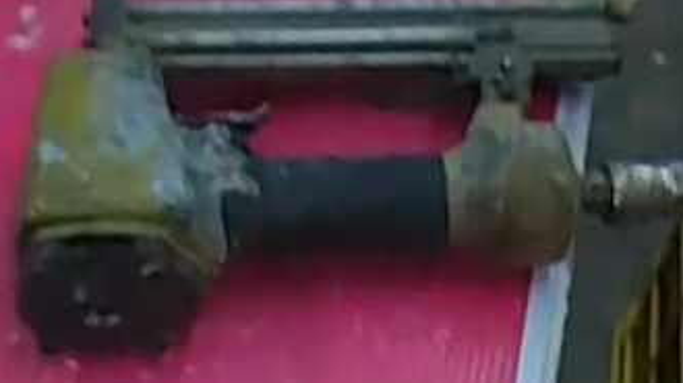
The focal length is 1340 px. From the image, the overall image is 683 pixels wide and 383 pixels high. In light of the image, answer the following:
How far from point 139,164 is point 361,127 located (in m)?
0.130

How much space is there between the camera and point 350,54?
0.539 metres

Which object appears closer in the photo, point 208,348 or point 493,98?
point 208,348

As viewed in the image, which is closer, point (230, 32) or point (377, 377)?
point (377, 377)

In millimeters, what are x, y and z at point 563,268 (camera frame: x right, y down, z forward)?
(81, 28, 495)

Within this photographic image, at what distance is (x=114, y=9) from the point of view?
1.725ft

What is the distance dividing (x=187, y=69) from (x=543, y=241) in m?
0.164

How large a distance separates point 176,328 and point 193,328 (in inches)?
0.66

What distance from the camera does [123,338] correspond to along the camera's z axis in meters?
0.445

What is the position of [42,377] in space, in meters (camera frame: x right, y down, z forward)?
(-0.104, 0.065, 0.462)

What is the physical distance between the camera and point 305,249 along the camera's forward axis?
1.539 feet

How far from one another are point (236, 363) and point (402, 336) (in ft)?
0.196

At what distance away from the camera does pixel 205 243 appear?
0.451 meters

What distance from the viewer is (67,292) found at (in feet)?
1.416

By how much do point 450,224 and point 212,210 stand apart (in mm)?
84

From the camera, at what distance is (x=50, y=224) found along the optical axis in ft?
1.395

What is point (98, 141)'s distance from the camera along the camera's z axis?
45.0 cm

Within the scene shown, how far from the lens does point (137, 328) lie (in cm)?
44.2

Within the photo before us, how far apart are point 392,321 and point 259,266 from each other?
52 millimetres

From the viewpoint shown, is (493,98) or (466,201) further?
(493,98)

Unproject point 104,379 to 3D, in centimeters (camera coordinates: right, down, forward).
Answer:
(-8.2, 6.5, 45.7)
